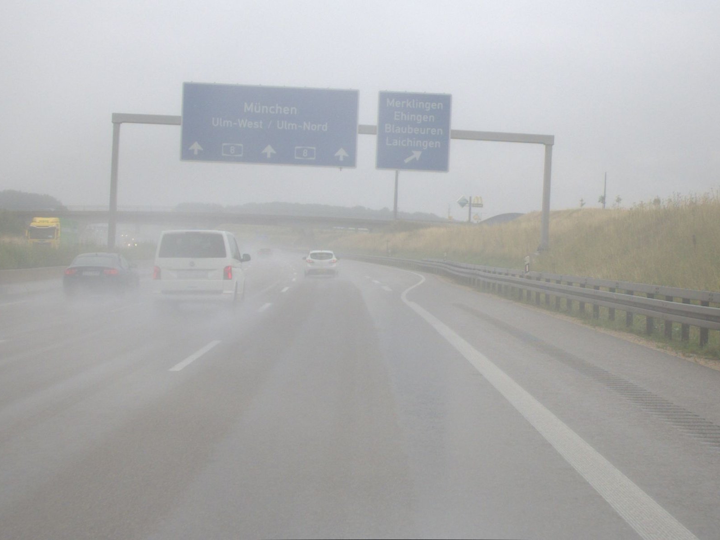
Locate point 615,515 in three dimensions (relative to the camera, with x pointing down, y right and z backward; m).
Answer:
(1.43, 1.50, -9.03)

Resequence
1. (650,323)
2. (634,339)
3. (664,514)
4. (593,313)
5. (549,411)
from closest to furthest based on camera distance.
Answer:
1. (664,514)
2. (549,411)
3. (634,339)
4. (650,323)
5. (593,313)

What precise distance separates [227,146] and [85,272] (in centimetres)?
3784

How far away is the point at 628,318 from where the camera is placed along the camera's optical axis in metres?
32.0

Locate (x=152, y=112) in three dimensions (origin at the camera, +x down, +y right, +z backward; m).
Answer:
(-8.01, -10.62, -79.17)

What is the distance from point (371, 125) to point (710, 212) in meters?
55.4

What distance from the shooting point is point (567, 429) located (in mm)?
13347

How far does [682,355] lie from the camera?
74.7ft

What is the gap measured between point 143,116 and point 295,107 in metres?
7.85

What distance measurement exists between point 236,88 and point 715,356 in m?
59.5

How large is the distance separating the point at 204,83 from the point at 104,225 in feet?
29.1

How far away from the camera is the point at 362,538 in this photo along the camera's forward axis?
27.1 ft

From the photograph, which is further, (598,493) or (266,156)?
(266,156)

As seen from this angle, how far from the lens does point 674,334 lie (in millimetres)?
27779

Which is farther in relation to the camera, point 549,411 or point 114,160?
point 114,160

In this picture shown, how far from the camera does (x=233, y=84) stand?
79646mm

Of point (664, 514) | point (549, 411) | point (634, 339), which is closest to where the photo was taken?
point (664, 514)

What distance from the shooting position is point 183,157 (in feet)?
262

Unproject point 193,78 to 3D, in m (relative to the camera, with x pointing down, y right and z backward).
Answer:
(-9.80, -8.57, -79.49)

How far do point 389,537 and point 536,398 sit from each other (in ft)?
25.9

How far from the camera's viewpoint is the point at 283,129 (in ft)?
262

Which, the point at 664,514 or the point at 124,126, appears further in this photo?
the point at 124,126

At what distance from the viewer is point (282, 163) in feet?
262
